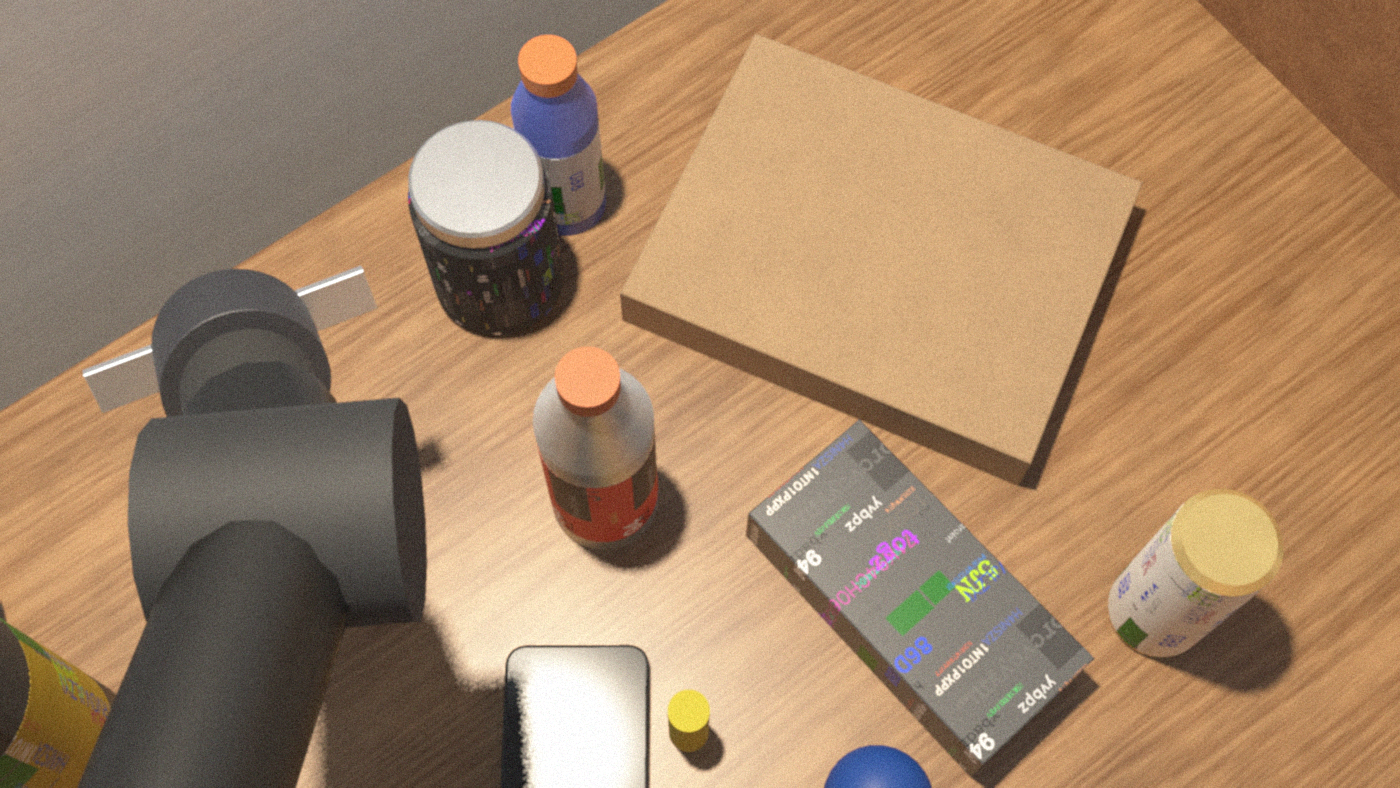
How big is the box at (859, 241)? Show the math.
Actual size ≈ 24.6 cm
Edge pixels: (684, 169), (1081, 334)
Apparent size = √((1081 − 684)² + (334 − 169)²) = 430 px
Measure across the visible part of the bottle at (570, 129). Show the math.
Actual size ≈ 3.8 cm
Edge pixels: (533, 145), (598, 118)
Apparent size = √((598 − 533)² + (145 − 118)²) = 70 px
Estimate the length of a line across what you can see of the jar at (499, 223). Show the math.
Actual size ≈ 7.3 cm
Edge pixels: (420, 244), (554, 210)
Apparent size = √((554 − 420)² + (244 − 210)²) = 138 px
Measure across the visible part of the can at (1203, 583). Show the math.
Actual size ≈ 5.1 cm
Edge pixels: (1155, 535), (1232, 612)
Apparent size = √((1232 − 1155)² + (612 − 535)²) = 109 px
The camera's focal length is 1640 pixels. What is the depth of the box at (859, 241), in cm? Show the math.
Depth = focal length × actual size ÷ apparent size = 1640 × 24.6 ÷ 430 = 93.8 cm
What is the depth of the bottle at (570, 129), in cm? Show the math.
Depth = focal length × actual size ÷ apparent size = 1640 × 3.8 ÷ 70 = 89.0 cm
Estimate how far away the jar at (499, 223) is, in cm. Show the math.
Depth = focal length × actual size ÷ apparent size = 1640 × 7.3 ÷ 138 = 86.8 cm
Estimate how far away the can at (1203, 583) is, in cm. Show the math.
Depth = focal length × actual size ÷ apparent size = 1640 × 5.1 ÷ 109 = 76.7 cm
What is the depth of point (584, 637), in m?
0.888
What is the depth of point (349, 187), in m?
1.175
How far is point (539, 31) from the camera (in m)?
1.171
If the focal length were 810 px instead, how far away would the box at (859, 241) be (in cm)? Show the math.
Depth = focal length × actual size ÷ apparent size = 810 × 24.6 ÷ 430 = 46.3 cm
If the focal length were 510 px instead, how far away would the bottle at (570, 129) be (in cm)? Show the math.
Depth = focal length × actual size ÷ apparent size = 510 × 3.8 ÷ 70 = 27.7 cm
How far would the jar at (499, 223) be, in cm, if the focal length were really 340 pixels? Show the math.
Depth = focal length × actual size ÷ apparent size = 340 × 7.3 ÷ 138 = 18.0 cm
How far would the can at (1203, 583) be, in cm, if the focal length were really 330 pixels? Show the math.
Depth = focal length × actual size ÷ apparent size = 330 × 5.1 ÷ 109 = 15.4 cm
